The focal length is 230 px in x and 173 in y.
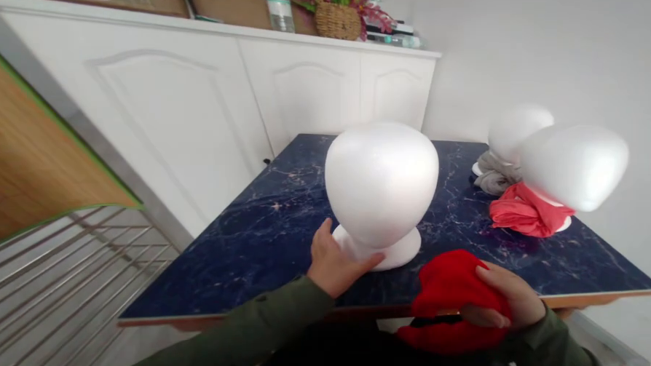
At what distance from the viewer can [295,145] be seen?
2.920 feet

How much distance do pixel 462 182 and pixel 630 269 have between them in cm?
42.1

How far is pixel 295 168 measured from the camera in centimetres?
72.6

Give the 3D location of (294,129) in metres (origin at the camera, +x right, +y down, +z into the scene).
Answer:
(-0.116, -0.288, 1.016)

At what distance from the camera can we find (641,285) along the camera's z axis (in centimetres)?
25.2

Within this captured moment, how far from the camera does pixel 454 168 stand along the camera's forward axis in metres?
0.663

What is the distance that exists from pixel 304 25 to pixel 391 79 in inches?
14.91

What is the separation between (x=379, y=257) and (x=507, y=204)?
31.9cm

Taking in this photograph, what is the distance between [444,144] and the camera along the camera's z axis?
0.824 metres

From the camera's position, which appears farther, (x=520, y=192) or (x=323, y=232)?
(x=520, y=192)

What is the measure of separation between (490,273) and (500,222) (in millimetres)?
310

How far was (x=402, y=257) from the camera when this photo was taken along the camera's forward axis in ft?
1.201

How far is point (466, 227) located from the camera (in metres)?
0.429

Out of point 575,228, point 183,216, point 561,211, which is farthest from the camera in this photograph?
point 183,216

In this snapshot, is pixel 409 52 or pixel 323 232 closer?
pixel 323 232

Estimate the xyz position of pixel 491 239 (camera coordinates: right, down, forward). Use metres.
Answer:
(0.327, 0.157, 0.391)

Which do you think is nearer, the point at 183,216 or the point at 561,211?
the point at 561,211

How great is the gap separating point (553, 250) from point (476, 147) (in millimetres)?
634

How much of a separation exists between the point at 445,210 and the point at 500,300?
0.344 metres

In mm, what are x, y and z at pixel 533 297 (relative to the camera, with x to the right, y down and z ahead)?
(185, 143, 166)

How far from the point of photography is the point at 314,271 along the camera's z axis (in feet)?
1.045

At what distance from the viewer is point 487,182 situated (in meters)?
0.514

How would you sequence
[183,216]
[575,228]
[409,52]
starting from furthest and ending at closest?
[183,216] → [409,52] → [575,228]
